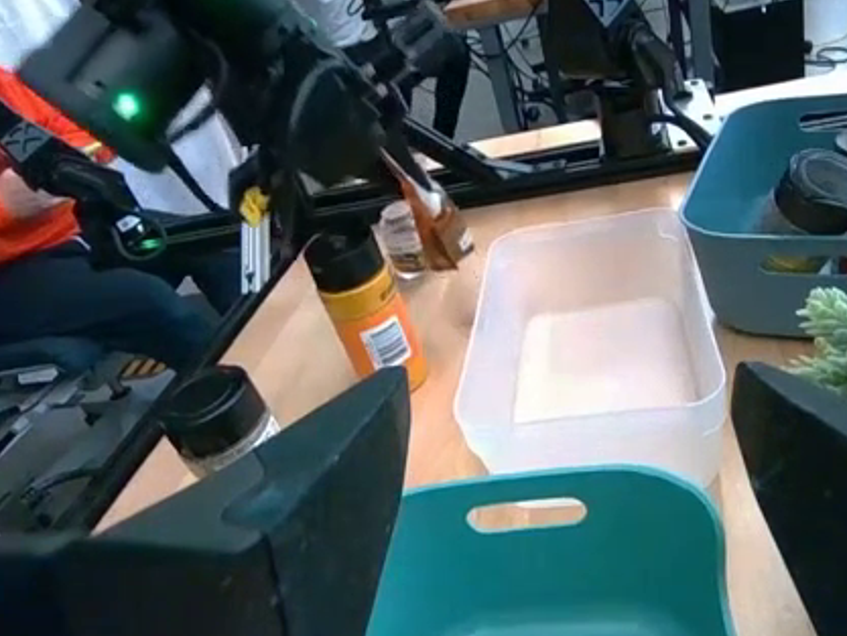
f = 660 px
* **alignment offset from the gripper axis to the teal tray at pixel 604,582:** Right 3 cm, down 15 cm.
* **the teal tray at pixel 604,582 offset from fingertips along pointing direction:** 11 cm.
